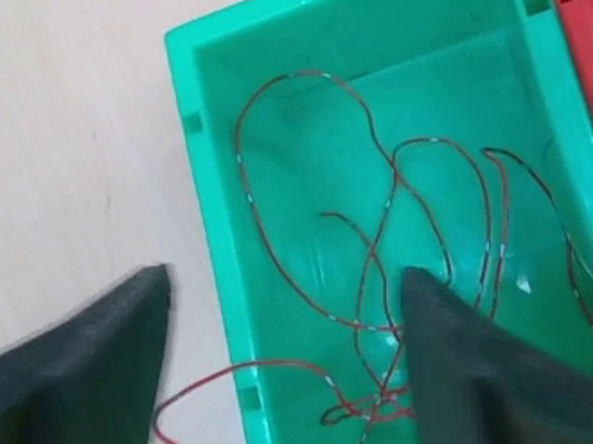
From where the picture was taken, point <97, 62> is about 34 centimeters away.
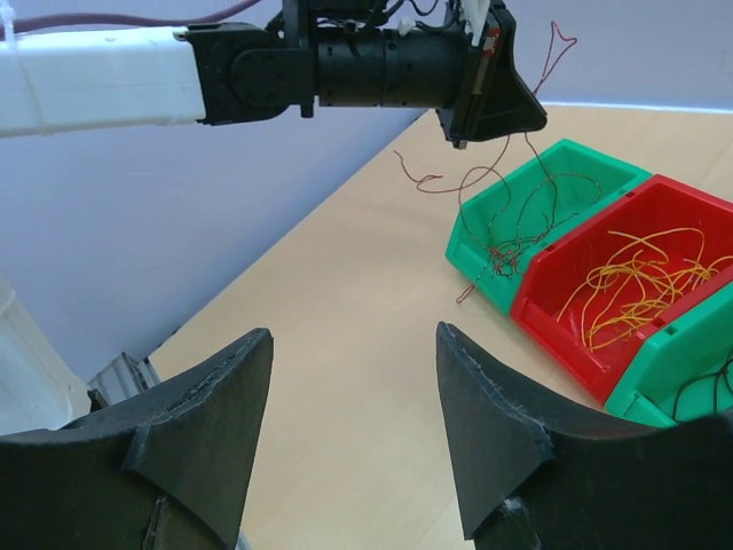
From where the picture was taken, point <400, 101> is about 34 centimeters away.
